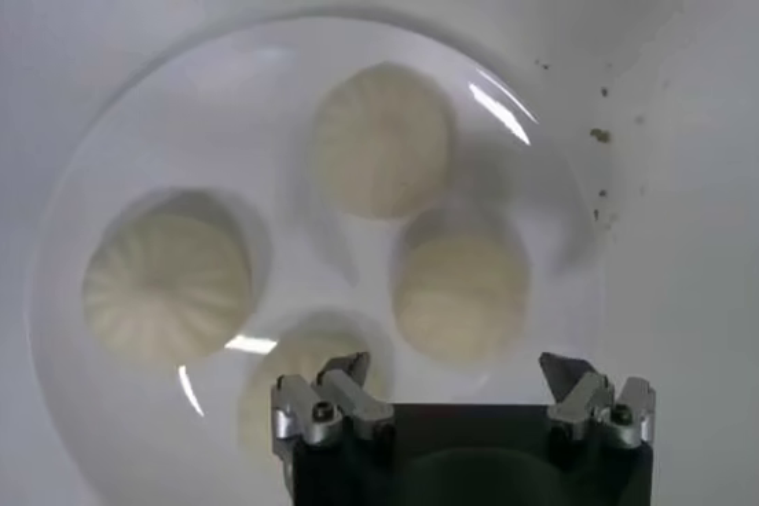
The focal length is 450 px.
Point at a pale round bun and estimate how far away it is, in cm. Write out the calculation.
Position in the image: (382, 132)
Edge pixels: (375, 218), (388, 63)
Span in pixels = sqrt((388 - 375)^2 + (218 - 63)^2) = 156 px
Actual span ≈ 8.9 cm
Distance = focal length * actual span / span in pixels = 450 * 8.9 / 156 = 25.7 cm
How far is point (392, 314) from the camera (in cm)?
27.5
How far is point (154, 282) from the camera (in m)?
0.236
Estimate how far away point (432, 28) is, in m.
0.279
